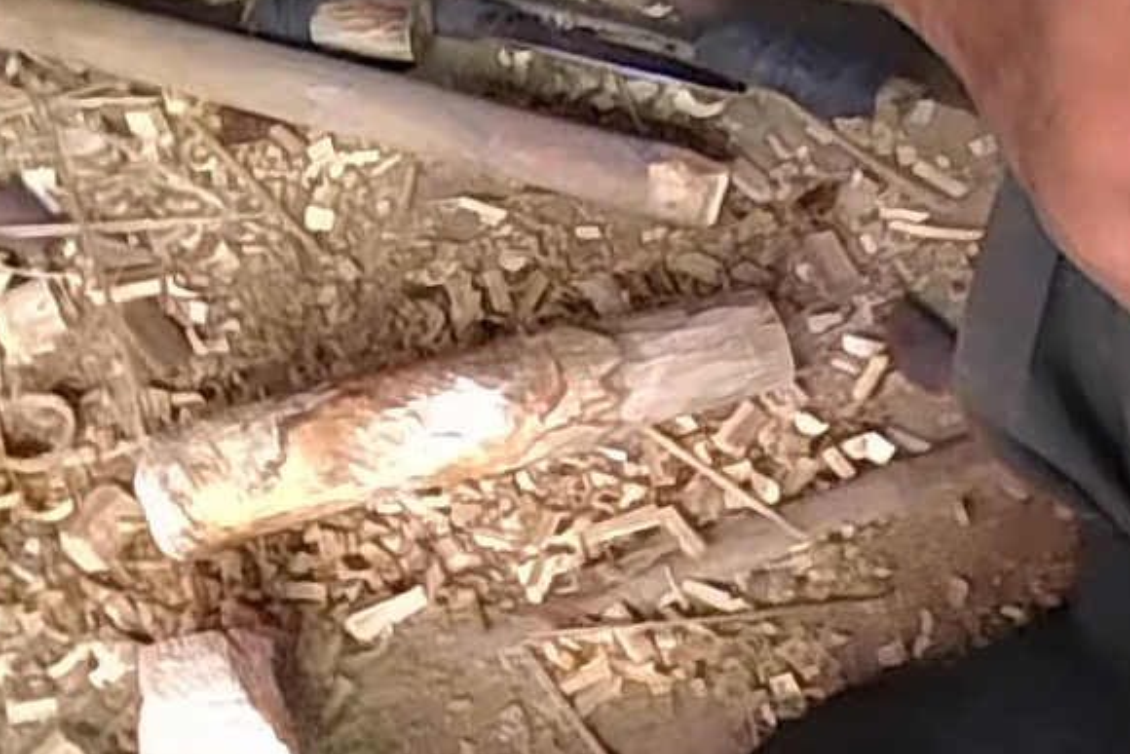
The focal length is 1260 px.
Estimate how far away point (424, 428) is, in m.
0.592
